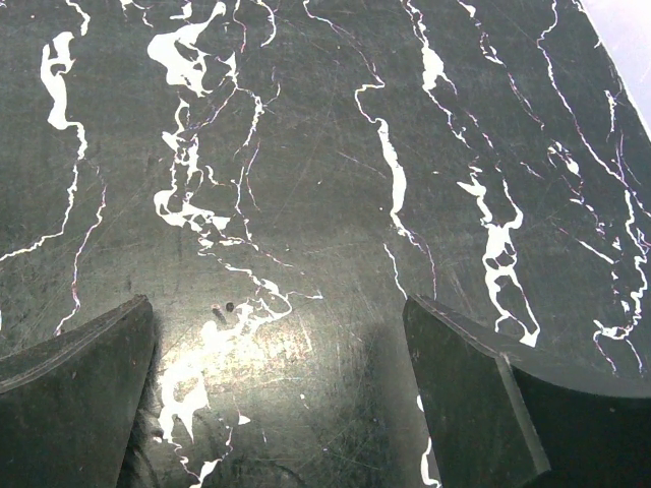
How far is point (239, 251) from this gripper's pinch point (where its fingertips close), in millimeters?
31

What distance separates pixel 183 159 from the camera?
0.180 m

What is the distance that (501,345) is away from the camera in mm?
100

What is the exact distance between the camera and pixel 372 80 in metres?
0.219

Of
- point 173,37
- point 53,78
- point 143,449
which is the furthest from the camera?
point 173,37

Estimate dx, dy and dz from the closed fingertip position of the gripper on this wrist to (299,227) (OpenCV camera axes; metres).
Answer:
(0.011, -0.026, 0.033)

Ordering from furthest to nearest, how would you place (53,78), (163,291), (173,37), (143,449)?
(173,37), (53,78), (163,291), (143,449)

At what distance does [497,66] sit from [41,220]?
23.1cm

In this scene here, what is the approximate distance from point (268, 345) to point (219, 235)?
1.85 inches

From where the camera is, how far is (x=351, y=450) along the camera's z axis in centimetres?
15.4

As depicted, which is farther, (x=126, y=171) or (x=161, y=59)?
(x=161, y=59)

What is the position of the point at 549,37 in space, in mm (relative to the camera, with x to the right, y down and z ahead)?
(125, -116, 259)

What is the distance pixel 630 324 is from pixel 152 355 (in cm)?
19.8

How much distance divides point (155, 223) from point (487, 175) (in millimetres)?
151

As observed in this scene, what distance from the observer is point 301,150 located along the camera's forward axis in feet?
0.639

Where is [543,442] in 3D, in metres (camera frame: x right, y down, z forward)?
(0.035, 0.032, 0.074)

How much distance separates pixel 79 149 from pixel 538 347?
0.668 feet

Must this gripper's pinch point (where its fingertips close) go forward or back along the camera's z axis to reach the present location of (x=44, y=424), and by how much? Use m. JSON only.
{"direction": "back", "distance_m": 0.072}

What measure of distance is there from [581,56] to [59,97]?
271mm

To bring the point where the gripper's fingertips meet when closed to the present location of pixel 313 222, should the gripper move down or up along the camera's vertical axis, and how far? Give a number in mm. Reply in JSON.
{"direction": "up", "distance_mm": 28}

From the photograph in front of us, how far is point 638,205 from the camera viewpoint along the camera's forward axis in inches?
8.92

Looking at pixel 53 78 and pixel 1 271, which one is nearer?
pixel 1 271

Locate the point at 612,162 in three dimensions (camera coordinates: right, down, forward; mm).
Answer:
(143, -41, 234)

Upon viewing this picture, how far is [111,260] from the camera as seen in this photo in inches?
6.24

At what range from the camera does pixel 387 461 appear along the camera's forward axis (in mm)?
156

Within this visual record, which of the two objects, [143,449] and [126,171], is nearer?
[143,449]

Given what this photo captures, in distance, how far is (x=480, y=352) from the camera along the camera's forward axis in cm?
9.6
